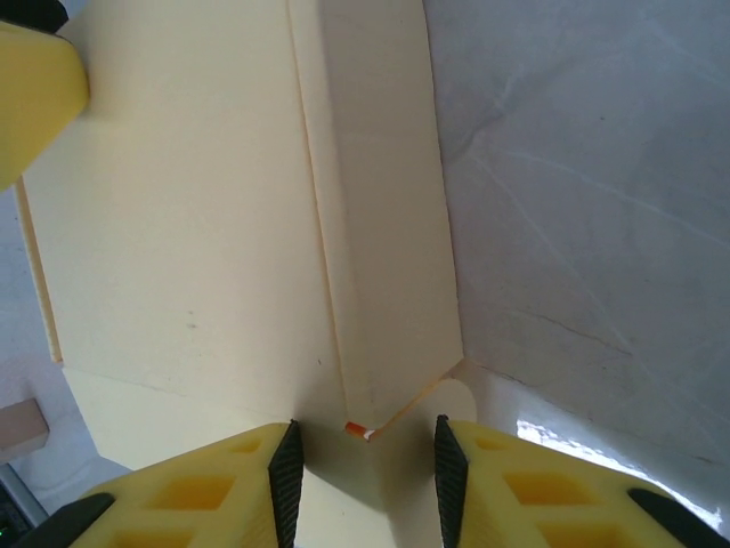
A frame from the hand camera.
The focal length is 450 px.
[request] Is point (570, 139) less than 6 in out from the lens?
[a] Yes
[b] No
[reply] a
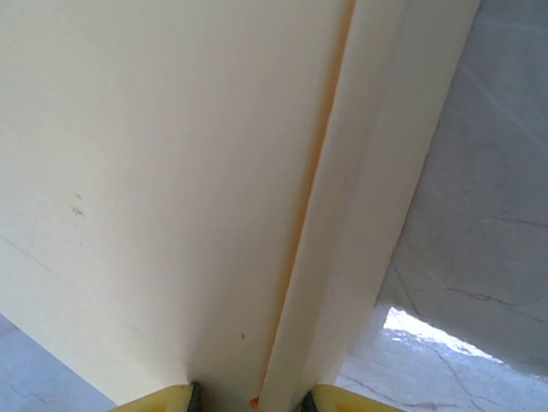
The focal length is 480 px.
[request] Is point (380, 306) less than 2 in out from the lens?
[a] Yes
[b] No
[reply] b
